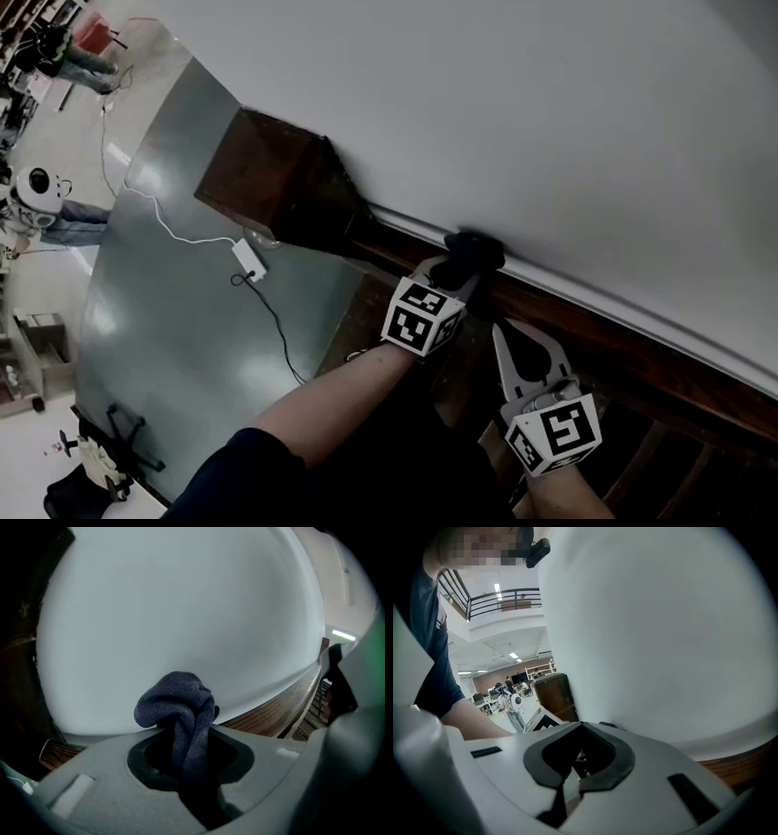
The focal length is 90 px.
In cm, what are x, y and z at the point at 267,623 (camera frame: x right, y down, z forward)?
(14.0, -10.5, 12.4)

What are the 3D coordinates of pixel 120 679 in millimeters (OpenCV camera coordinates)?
(-84, -1, 90)

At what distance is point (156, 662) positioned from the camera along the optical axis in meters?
0.098

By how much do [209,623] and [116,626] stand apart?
10.1cm

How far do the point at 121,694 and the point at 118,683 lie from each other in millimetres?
16

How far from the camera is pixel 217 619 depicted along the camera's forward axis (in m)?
0.097

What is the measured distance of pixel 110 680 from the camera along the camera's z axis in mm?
86

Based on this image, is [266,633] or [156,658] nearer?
[156,658]

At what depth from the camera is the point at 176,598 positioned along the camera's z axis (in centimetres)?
7.4

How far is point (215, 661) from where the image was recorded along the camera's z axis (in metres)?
0.122

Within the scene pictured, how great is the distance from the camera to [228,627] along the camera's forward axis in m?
0.106

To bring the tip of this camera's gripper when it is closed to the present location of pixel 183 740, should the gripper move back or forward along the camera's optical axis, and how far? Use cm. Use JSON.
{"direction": "back", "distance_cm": 2.6}

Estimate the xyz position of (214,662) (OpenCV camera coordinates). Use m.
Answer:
(0.030, -0.025, 0.121)

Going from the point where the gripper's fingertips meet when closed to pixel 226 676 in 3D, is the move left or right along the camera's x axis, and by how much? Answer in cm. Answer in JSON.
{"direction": "right", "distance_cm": 4.3}

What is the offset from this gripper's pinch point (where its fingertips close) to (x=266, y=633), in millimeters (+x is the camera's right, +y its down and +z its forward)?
(131, -143, 21)

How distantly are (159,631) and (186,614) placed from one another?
0.112 ft

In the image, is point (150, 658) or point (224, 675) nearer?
point (150, 658)

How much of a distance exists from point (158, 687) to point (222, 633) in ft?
0.338

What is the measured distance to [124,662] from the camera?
8.4cm

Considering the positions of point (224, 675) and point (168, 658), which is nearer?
point (168, 658)

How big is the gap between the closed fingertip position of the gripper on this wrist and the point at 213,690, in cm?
5.4

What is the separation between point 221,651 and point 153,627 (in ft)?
0.291

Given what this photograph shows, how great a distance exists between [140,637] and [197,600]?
0.241ft

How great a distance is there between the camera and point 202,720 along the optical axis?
0.300 ft

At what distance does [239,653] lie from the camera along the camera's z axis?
12.9 centimetres
